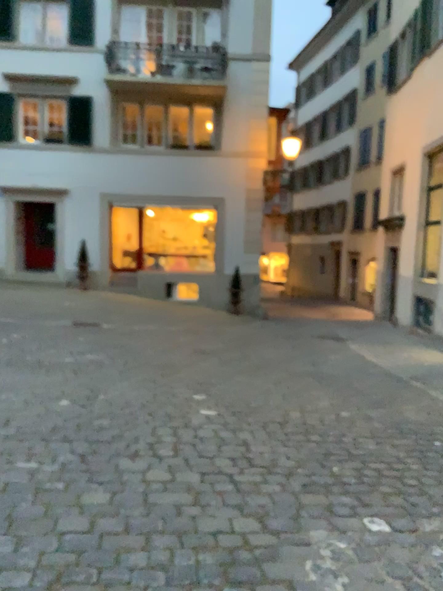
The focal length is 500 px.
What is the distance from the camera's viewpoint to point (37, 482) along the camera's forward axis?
8.85 feet

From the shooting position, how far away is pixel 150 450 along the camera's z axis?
331cm

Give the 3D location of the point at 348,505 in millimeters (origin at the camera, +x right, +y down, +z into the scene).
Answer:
(714, 1209, 2768)

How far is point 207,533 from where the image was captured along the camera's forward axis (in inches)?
92.2

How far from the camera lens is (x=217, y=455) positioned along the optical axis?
3.34 meters

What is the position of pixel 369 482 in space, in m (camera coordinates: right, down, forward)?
(0.93, 1.22, 3.12)

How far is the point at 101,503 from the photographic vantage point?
8.29 ft

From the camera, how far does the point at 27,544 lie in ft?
7.05

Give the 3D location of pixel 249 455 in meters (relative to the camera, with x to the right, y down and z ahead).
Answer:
(0.20, 1.14, 3.40)

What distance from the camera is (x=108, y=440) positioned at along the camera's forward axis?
11.2ft

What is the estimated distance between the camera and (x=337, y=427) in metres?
4.22

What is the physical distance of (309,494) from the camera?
2859 millimetres

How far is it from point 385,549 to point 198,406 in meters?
2.29

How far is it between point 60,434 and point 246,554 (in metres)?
1.76

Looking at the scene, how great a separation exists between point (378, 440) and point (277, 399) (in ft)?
3.86
